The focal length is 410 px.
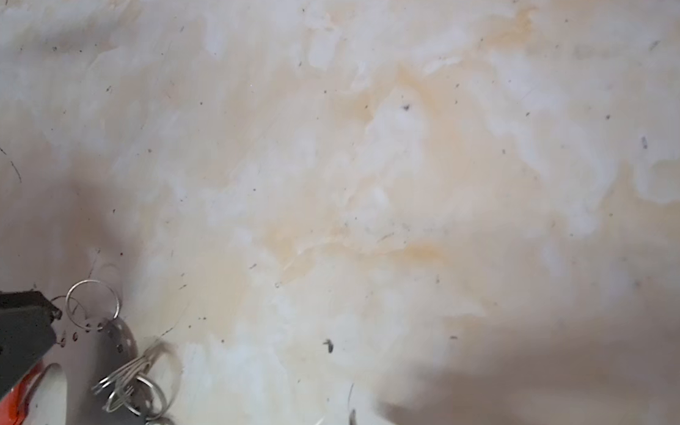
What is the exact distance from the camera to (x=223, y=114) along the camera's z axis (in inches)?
7.64

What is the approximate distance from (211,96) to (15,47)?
0.216 m

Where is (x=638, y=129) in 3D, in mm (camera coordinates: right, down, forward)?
(81, -21, 110)

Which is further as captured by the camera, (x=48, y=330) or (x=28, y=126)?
(x=28, y=126)

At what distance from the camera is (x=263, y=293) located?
0.520 feet

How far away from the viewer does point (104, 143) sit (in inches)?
9.33

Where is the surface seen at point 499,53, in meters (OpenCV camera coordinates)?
(0.052, -0.047, 0.136)

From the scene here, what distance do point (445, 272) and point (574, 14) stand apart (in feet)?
0.270

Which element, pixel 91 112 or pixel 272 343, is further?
pixel 91 112

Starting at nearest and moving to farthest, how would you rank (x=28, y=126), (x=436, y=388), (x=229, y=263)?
(x=436, y=388), (x=229, y=263), (x=28, y=126)

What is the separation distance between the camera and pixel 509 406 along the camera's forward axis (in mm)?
107

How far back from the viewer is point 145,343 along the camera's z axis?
18.4cm

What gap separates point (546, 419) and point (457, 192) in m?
0.066

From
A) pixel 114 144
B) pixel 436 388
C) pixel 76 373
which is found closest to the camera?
pixel 436 388

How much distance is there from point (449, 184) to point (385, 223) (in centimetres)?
2.5

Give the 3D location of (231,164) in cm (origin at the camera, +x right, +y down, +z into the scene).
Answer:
(-4.6, -1.8, 18.4)

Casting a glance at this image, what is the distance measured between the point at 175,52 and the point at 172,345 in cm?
13.7

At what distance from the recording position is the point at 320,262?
14.9 cm

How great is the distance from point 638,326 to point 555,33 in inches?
3.30

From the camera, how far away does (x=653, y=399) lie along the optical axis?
0.303 feet

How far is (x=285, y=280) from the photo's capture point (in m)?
0.155

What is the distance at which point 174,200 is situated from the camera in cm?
19.7
